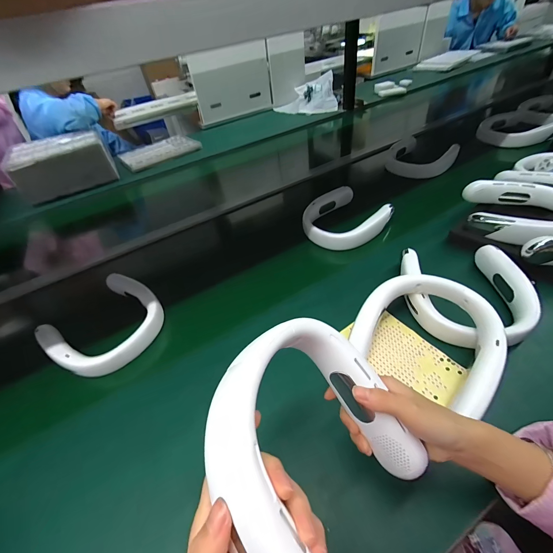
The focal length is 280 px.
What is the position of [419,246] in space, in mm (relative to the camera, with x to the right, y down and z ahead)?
(340, -72, 662)

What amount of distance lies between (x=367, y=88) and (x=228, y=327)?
5.629ft

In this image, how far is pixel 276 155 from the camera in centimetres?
172.4

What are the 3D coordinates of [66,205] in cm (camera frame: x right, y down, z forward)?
(-79.3, -26.9, 104.8)

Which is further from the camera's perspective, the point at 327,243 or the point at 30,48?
the point at 327,243

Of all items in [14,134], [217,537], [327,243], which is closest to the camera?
[217,537]

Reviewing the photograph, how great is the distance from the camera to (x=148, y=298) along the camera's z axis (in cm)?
55.9

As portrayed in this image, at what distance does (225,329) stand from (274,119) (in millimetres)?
1396

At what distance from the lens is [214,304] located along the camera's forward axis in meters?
0.578

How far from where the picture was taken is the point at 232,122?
1.547 meters

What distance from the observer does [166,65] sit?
6.808 ft

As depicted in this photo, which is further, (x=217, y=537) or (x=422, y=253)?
(x=422, y=253)

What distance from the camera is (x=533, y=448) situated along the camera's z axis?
0.894ft

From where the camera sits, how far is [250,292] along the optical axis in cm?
58.1

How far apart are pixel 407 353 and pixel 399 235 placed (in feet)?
1.186

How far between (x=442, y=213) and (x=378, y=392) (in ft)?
1.755

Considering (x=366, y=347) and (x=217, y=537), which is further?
(x=366, y=347)

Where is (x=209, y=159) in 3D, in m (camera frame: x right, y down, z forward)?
(-0.400, -0.701, 1.668)

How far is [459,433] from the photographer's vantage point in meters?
0.253

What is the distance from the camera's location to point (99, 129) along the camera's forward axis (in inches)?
61.34

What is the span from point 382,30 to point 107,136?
1709mm

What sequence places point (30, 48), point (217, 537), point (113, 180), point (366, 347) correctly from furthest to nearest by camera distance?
point (113, 180)
point (366, 347)
point (30, 48)
point (217, 537)

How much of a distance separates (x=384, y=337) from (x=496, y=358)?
0.493 feet
